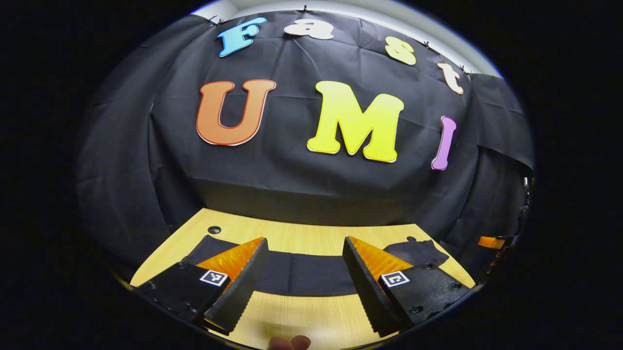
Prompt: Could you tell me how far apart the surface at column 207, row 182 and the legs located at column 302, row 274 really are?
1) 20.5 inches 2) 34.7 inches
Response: 1

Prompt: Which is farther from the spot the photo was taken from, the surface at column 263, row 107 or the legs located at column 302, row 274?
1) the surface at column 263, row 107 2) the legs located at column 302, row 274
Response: 1

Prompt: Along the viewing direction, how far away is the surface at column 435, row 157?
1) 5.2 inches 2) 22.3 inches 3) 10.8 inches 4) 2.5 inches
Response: 2

